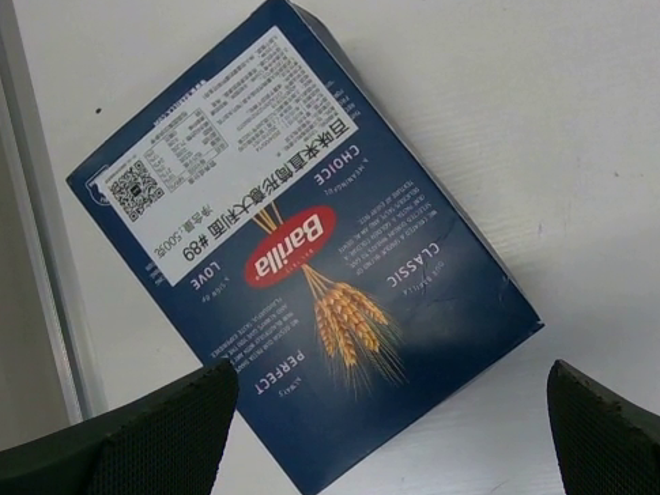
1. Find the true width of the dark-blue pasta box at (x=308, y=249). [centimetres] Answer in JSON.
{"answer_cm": 13.6}
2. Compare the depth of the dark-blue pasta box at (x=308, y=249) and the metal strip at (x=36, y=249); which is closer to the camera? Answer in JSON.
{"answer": "dark-blue pasta box"}
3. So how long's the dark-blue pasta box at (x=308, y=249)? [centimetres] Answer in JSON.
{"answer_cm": 19.4}
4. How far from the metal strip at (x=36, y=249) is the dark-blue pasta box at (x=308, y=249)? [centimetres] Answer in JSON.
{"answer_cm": 24.1}
